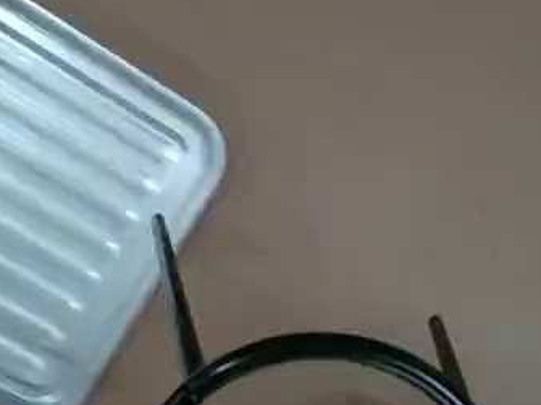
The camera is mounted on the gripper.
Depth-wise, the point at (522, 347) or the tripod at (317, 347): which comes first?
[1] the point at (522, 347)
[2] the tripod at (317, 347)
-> 2
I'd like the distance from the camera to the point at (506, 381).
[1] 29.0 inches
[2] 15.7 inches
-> 2
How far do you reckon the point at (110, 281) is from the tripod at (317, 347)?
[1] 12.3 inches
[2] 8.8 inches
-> 2
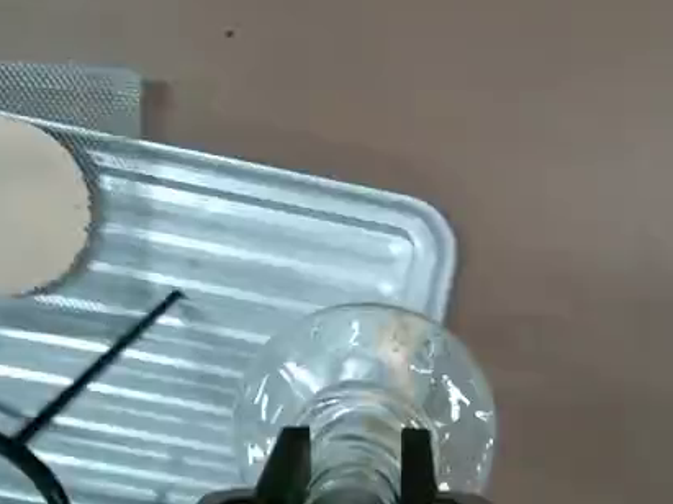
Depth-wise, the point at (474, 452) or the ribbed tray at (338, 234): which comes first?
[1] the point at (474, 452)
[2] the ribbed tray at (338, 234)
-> 1
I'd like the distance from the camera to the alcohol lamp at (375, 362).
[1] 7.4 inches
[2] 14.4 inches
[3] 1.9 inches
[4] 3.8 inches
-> 1
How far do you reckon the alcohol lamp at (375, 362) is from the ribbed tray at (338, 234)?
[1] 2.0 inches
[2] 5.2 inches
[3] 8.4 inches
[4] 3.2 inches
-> 2
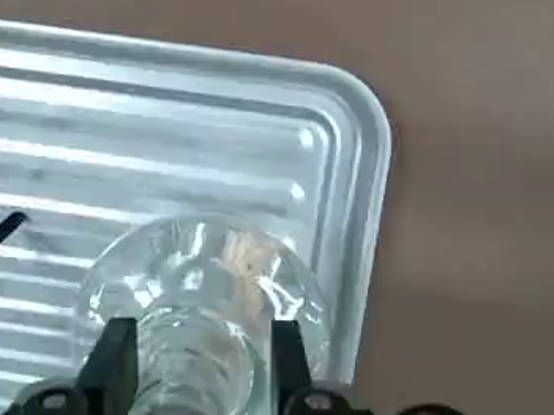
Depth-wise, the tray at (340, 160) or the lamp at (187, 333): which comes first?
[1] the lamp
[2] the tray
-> 1
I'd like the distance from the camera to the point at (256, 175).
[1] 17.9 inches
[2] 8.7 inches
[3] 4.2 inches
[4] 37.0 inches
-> 2
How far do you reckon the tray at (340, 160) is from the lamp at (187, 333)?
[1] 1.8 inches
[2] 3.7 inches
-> 2
